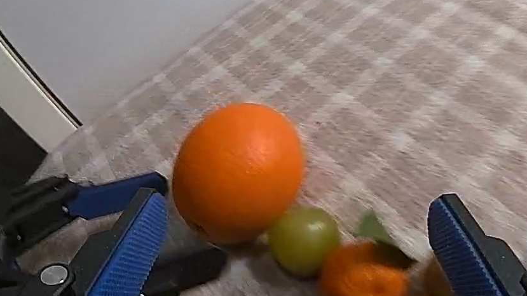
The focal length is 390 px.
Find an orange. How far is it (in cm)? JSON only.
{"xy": [236, 174], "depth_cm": 17.1}
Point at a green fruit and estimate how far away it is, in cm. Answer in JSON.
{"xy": [304, 234], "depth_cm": 17.2}
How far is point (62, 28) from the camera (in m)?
0.28
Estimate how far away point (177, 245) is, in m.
0.21
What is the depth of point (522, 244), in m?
0.15
